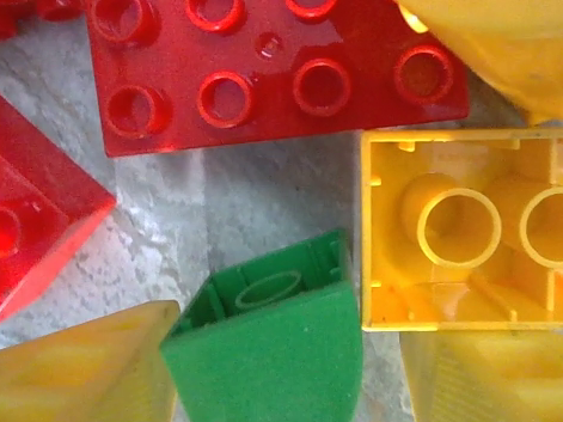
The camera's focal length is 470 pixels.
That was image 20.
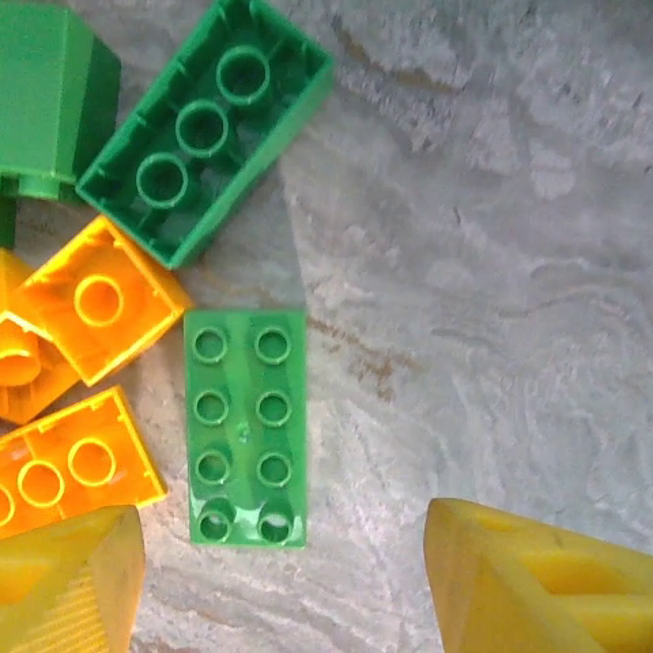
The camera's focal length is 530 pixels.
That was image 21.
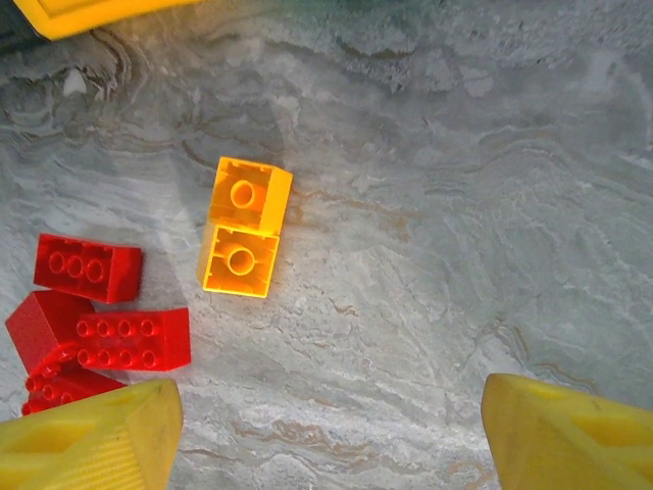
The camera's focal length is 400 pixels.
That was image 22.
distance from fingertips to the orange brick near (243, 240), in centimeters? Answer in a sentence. Distance is 11.6 cm.
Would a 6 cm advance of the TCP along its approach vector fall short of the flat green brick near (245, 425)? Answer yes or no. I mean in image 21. No.
